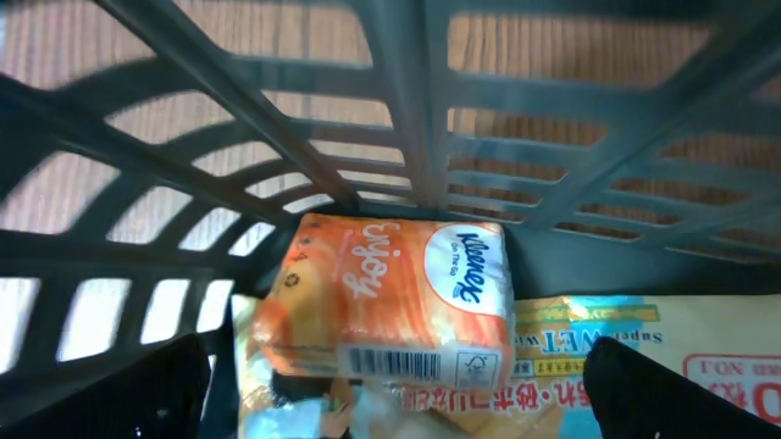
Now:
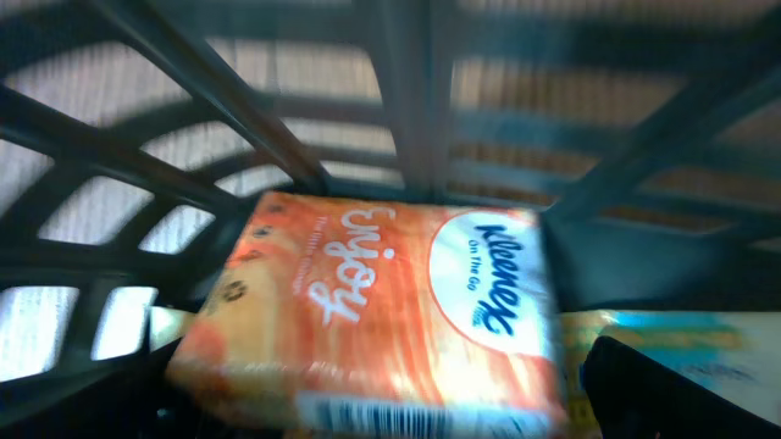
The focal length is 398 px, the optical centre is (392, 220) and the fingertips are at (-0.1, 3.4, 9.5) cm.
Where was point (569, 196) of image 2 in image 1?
[533, 215]
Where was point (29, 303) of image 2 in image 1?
[158, 292]
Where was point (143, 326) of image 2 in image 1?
[225, 309]
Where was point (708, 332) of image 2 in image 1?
[637, 309]
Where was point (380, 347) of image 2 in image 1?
[392, 312]
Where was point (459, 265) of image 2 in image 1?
[444, 259]
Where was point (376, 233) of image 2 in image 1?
[387, 240]
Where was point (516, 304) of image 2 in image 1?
[482, 283]
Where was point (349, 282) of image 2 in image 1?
[370, 272]
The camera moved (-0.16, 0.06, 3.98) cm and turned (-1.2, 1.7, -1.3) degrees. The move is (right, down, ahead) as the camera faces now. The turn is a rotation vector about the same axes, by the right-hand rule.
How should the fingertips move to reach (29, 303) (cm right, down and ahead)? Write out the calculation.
In image 1: (158, 292)
Lens distortion: small
With the camera's turn undone = (158, 292) rotated by (1.2, -1.7, 1.3) degrees = (141, 279)
Disparity in x = 141 − 29 = 112 px
Pixels from centre = 141 − 392 = -251 px
Depth = (focal length × move right − pixels from centre × move ahead) / disparity = (398 × (-0.16) − (-251) × 3.98) / 112 = (-63.68 − (-998.98)) / 112 = 935.3 / 112 = 8.4 cm
Right of the camera = (x − centre x) × depth / focal length = (29 − 392) × 8.4 / 398 = -7.7 cm
Down from the camera = (y − centre y) × depth / focal length = (303 − 220) × 8.4 / 398 = 1.8 cm
Offset = (right, down, depth) − fingertips = (-7.7, 1.8, 8.4) − (-0.1, 3.4, 9.5) = (-7.6, -1.6, -1.1) cm
Is that point where the fingertips would close? no
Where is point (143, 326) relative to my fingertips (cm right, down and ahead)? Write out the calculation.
In image 1: (225, 309)
Lens distortion: small
With the camera's turn undone = (225, 309) rotated by (1.2, -1.7, 1.3) degrees = (210, 297)
Disparity in x = 210 − 143 = 67 px
Pixels from centre = 210 − 392 = -182 px
Depth = (focal length × move right − pixels from centre × move ahead) / disparity = (398 × (-0.16) − (-182) × 3.98) / 67 = (-63.68 − (-724.36)) / 67 = 660.68 / 67 = 9.9 cm
Right of the camera = (x − centre x) × depth / focal length = (143 − 392) × 9.9 / 398 = -6.2 cm
Down from the camera = (y − centre y) × depth / focal length = (326 − 220) × 9.9 / 398 = 2.6 cm
Offset = (right, down, depth) − fingertips = (-6.2, 2.6, 9.9) − (-0.1, 3.4, 9.5) = (-6.1, -0.8, 0.4) cm
Is that point where the fingertips would close? no
